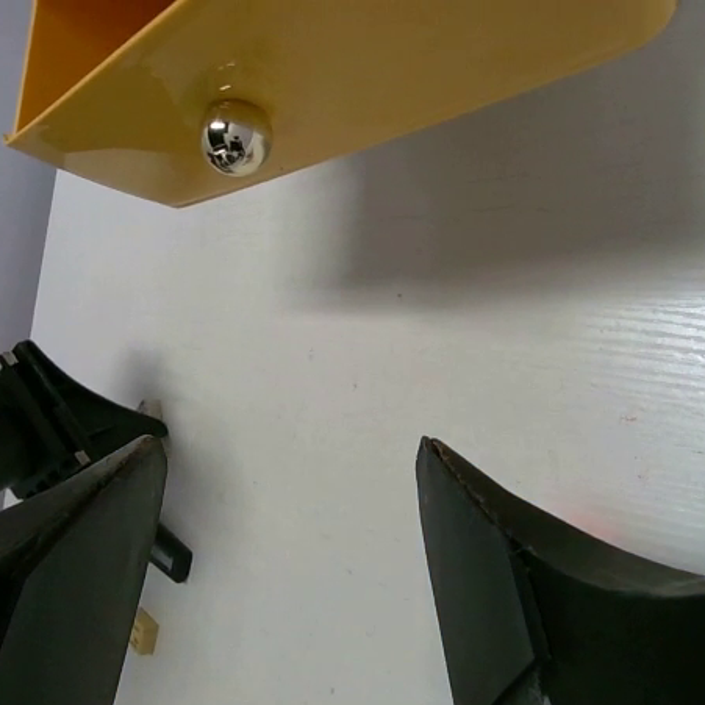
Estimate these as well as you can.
Query: Give the lateral move that would center the gripper on the shiny round knob. Round it. Spell it out.
Result: left: two centimetres
Query: Estimate the distance between the fingertips and the drawer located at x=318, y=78. Round it. Spell it out.
Result: ten centimetres
Query: Looking down the gripper's axis, how far ahead of the tips is the shiny round knob? Round it. Spell it out.
Result: nine centimetres
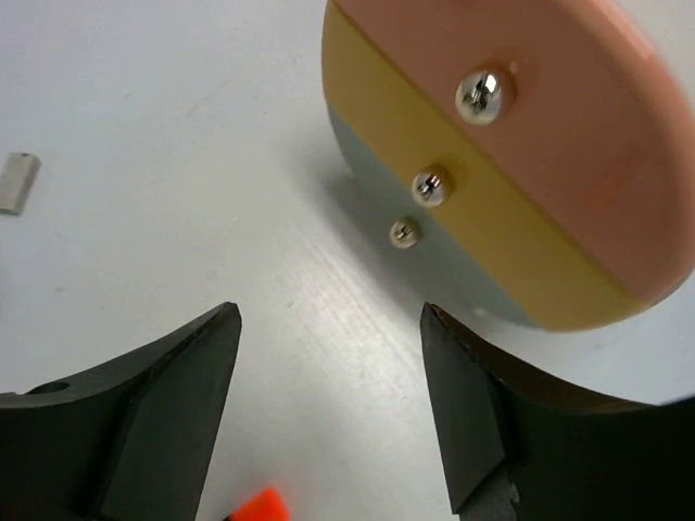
Query: Give the lateral move that would center the gripper on the shiny round knob located at x=485, y=92. Round it. Spell it out.
Result: right: six centimetres
Query: Looking down the gripper's axis, how far ahead of the tips is the shiny round knob located at x=485, y=92? Round it. Spell it out.
Result: seven centimetres
